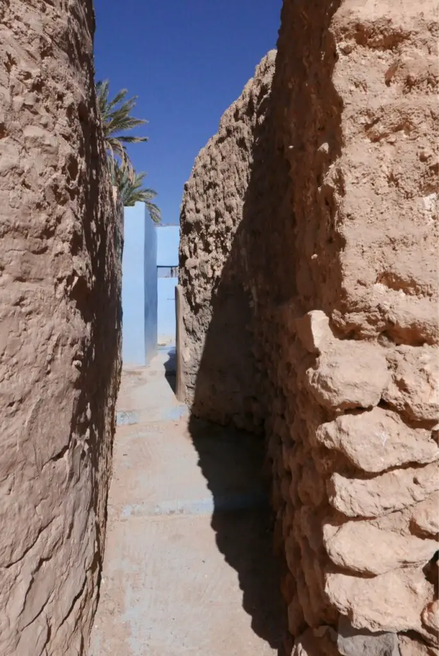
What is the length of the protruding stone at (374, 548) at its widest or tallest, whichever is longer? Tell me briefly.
Physically, the protruding stone at (374, 548) is about 0.36m in length.
